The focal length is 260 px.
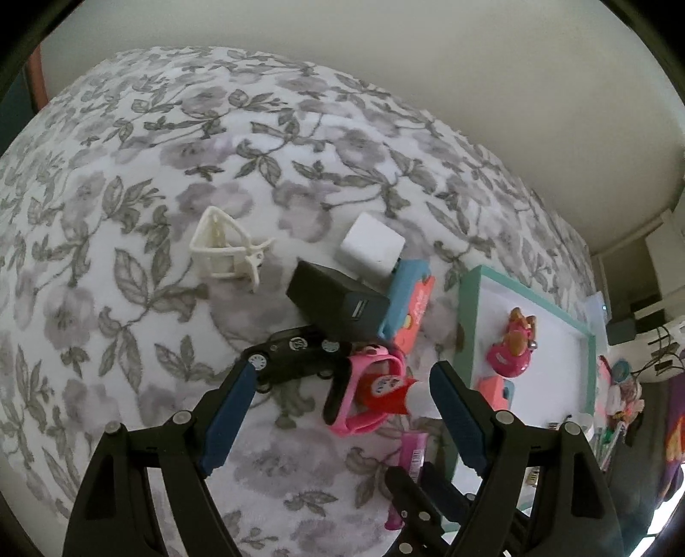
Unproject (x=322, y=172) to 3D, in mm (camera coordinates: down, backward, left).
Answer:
(-118, -234, 18)

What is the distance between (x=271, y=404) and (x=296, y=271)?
9.0cm

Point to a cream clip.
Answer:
(225, 249)

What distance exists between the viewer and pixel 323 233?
213mm

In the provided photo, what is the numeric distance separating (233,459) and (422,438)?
13.0cm

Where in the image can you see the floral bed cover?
(171, 172)

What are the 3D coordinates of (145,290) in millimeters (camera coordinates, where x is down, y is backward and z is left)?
(-3, -157, 146)

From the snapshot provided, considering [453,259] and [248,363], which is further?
[453,259]

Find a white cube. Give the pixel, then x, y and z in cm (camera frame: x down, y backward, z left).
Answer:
(373, 249), at (-3.4, -19.2, -2.3)

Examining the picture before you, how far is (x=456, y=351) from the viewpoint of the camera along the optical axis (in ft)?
0.681

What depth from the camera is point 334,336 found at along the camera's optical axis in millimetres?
144

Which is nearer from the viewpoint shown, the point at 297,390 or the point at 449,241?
the point at 297,390

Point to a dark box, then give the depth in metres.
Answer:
(338,300), 0.142 metres

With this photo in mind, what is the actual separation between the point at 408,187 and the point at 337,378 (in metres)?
0.206

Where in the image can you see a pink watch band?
(364, 399)

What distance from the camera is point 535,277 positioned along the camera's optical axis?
0.287m

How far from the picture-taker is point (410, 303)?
0.182m

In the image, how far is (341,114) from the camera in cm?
27.6

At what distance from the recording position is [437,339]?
0.699ft

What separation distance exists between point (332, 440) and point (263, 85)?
16.17 inches

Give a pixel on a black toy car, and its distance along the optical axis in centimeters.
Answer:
(296, 356), 14.8 centimeters

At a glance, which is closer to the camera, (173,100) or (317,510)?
(317,510)

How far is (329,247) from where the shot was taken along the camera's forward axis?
211mm
